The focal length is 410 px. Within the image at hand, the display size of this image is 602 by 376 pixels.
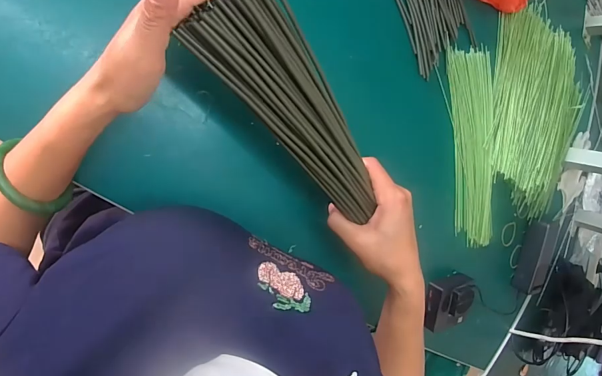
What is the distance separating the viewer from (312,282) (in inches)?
13.15

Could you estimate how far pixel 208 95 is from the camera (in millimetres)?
395

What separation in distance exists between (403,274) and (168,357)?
26.2 cm

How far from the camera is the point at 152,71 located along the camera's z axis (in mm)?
238

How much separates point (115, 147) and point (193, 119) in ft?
0.271

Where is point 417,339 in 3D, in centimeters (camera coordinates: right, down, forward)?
(13.8, 16.6, 42.5)

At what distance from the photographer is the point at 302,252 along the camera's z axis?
1.543 feet

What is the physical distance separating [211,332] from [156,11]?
190 millimetres

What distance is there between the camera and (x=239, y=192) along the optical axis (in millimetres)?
425

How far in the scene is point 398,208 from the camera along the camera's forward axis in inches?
15.28

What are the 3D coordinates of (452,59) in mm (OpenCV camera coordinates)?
(219, -167, 522)

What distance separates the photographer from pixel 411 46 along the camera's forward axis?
1.598ft

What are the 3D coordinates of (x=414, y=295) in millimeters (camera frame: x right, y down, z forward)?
(123, 110, 409)

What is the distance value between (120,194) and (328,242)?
0.248 meters

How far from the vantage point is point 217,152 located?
0.406 m

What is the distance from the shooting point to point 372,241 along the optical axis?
392 millimetres
